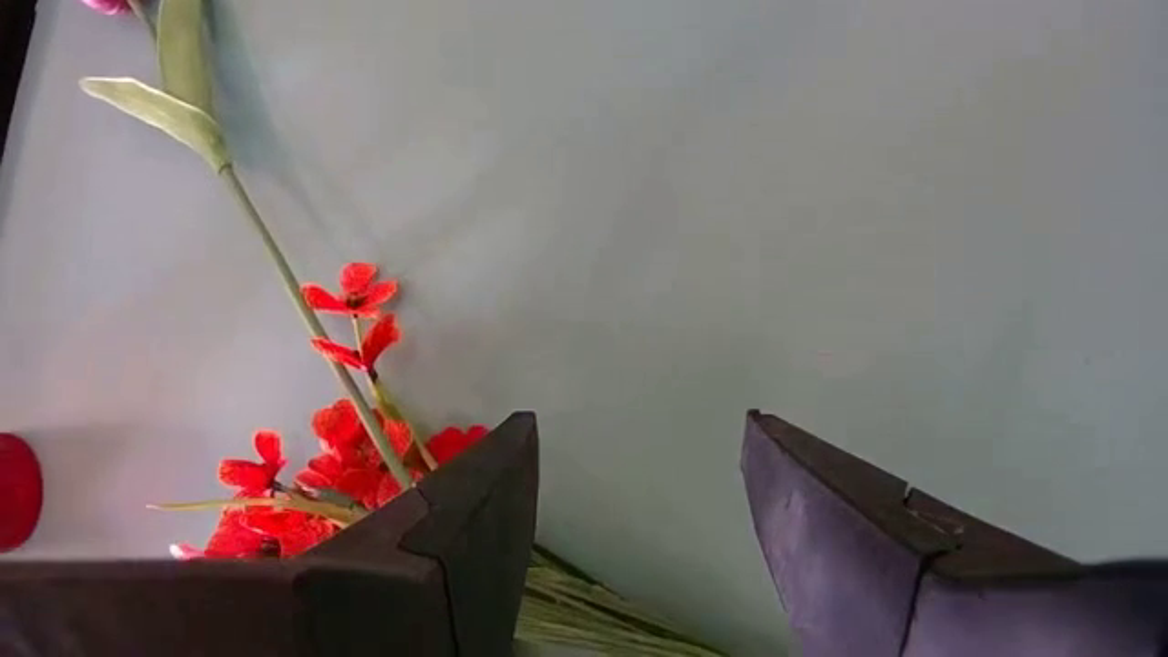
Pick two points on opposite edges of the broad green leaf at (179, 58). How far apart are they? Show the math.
Real span ≈ 1.8 cm
Opposite edges: (159, 61), (204, 56)
Span in pixels = √((204 − 159)² + (61 − 56)²) = 45 px
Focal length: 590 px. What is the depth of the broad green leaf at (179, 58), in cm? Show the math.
Distance from the camera = focal length × real span ÷ span in pixels = 590 × 1.8 ÷ 45 = 23.6 cm
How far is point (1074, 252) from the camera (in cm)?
15.8
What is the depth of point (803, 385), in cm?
17.8
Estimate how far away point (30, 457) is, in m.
0.287
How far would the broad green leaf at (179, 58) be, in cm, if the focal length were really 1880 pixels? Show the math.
Distance from the camera = focal length × real span ÷ span in pixels = 1880 × 1.8 ÷ 45 = 75.2 cm
